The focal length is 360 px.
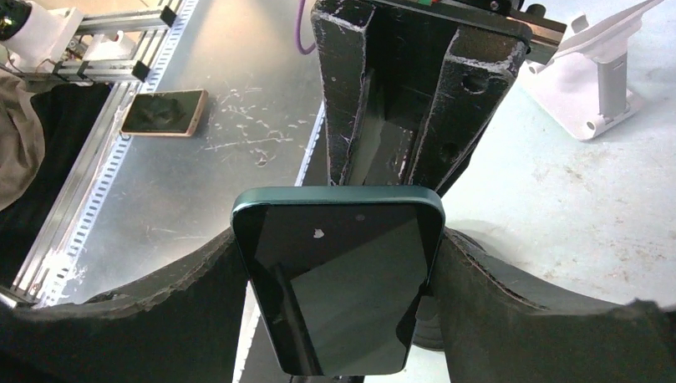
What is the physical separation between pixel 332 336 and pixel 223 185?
1.224ft

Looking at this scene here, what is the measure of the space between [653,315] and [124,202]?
63.0cm

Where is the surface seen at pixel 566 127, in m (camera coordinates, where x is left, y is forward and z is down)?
(-0.223, 0.346, -0.063)

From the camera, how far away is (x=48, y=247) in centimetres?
58.9

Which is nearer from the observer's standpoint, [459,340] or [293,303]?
[459,340]

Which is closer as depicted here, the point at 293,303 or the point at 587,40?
the point at 293,303

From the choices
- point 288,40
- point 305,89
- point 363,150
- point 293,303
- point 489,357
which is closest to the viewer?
point 489,357

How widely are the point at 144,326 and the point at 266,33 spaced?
0.578m

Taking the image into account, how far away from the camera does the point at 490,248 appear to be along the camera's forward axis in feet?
1.123

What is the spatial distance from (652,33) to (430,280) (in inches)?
15.75

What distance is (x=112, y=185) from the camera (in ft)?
1.904

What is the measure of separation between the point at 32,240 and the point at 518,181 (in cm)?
82.4

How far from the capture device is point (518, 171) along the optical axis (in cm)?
35.7

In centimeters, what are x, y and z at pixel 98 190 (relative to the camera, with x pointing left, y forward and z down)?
(39.3, 58.9, -0.2)

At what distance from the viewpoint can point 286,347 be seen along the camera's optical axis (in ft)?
0.534

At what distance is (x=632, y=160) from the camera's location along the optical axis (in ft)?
1.055

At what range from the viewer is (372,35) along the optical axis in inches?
4.71

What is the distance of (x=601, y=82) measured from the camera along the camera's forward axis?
11.67 inches

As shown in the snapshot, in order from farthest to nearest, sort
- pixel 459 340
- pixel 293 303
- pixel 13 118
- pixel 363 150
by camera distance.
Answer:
pixel 13 118 → pixel 363 150 → pixel 293 303 → pixel 459 340

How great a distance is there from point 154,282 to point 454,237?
92 mm

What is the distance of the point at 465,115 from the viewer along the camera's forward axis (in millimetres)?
123

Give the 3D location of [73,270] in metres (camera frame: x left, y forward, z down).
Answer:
(0.401, 0.545, 0.120)

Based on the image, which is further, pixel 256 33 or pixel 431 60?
pixel 256 33
